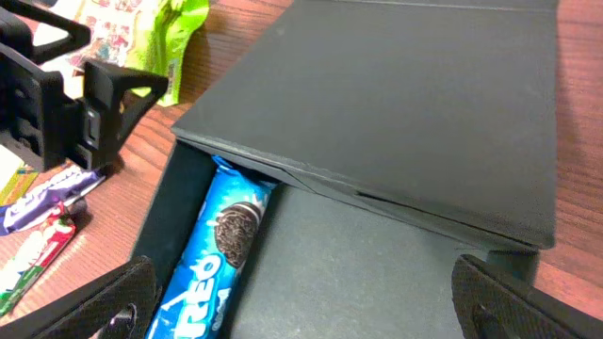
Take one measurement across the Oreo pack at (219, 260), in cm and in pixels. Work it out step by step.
True size ≈ 4.1 cm
Edges: (186, 248), (241, 269)
Apparent size = √((241 - 186)² + (269 - 248)²) = 59 px
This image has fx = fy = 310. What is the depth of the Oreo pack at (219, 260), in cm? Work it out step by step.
Depth = focal length · true size / apparent size = 310 · 4.1 / 59 = 21.5 cm
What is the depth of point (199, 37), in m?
0.316
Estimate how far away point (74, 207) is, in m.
0.318
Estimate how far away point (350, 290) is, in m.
0.210
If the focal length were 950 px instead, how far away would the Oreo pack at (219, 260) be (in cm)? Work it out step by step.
Depth = focal length · true size / apparent size = 950 · 4.1 / 59 = 66.0 cm
